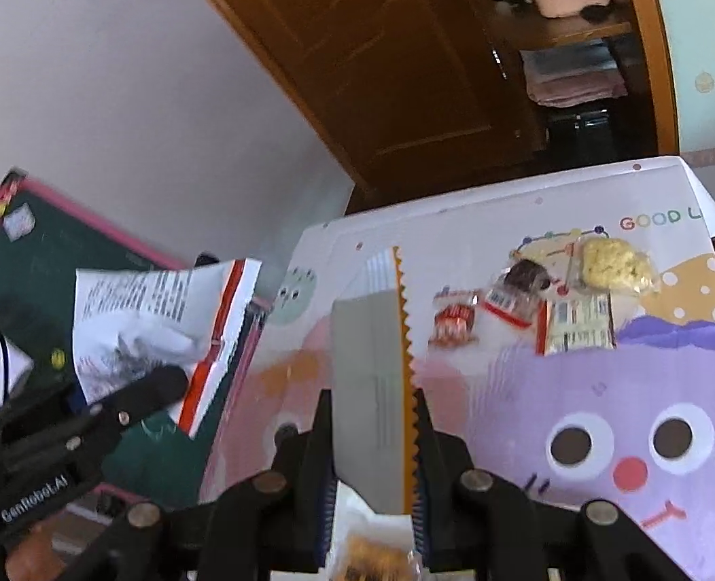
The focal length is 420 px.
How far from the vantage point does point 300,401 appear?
0.544 m

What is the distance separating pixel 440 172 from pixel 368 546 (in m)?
1.603

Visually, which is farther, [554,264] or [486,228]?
[486,228]

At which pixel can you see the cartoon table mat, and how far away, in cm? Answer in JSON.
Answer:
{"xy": [639, 401], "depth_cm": 31.0}

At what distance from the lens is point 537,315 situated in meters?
0.425

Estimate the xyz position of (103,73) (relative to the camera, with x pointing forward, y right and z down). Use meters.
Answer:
(0.893, -0.719, -0.611)

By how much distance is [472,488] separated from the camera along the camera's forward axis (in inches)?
2.90

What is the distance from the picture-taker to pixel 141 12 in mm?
972

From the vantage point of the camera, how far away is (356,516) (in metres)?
0.397

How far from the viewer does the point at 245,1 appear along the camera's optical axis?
1239mm

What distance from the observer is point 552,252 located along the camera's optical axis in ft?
1.508

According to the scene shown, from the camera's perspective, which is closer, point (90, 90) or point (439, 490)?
point (439, 490)

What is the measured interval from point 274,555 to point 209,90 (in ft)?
4.801

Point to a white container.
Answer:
[368, 511]

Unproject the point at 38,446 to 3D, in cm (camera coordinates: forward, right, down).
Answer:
(12.4, -13.1, 6.3)

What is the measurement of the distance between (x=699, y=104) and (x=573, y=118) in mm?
409

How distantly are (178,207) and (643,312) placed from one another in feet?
3.823

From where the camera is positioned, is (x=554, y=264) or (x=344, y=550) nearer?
(x=344, y=550)

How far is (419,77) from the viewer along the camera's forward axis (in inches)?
53.46
